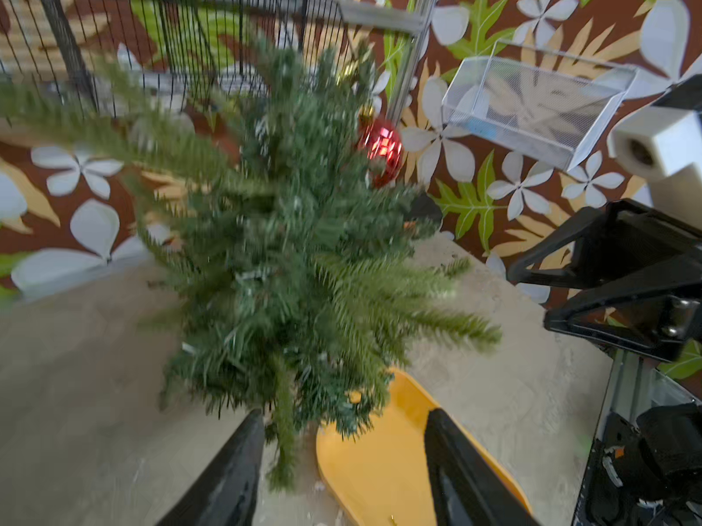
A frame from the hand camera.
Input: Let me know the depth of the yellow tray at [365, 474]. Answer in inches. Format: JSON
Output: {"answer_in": 14.7}
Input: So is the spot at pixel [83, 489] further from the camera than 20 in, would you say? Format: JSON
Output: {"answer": false}
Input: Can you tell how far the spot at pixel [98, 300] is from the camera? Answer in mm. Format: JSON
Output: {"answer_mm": 455}
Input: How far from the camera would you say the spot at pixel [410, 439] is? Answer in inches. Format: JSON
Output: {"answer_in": 16.3}
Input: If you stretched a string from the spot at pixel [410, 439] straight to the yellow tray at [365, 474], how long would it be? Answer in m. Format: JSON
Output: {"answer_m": 0.078}
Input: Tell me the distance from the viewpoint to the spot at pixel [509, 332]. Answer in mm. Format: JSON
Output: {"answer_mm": 605}
